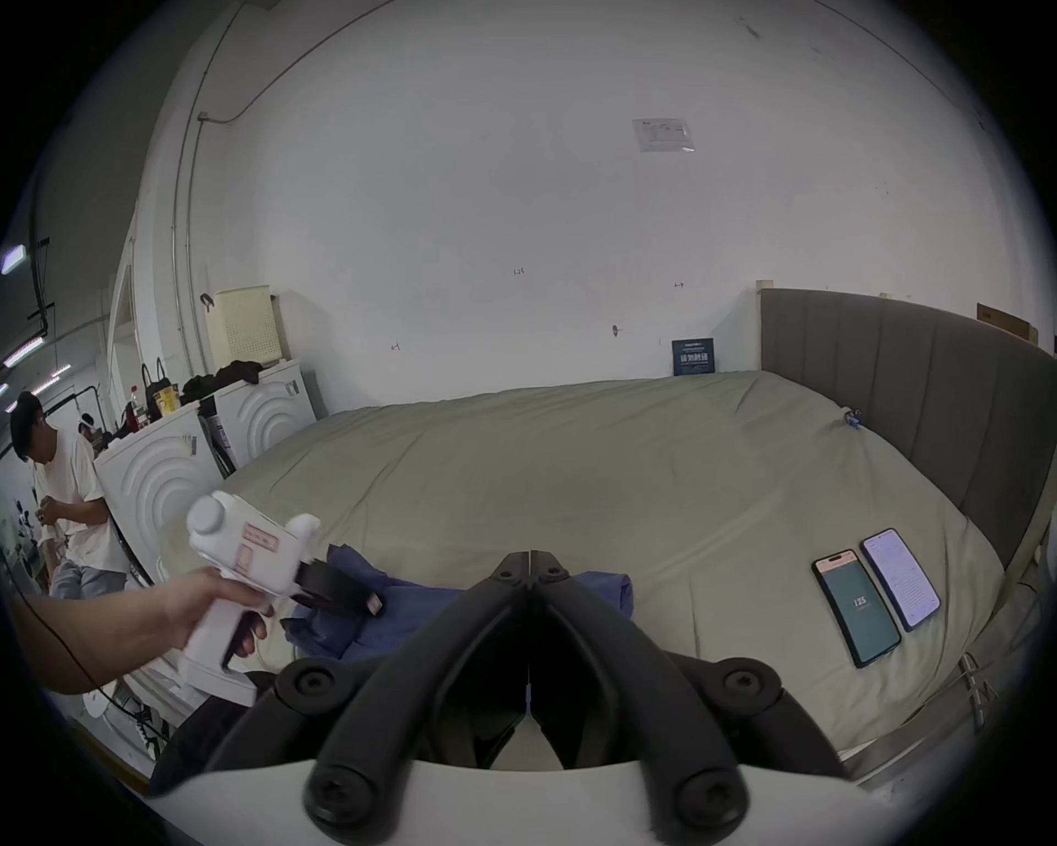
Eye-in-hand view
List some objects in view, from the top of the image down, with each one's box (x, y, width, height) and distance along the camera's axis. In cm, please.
dark blue box: [672, 338, 43, 38]; 113.1 cm
blue folded cloth: [284, 545, 349, 117]; 31.6 cm

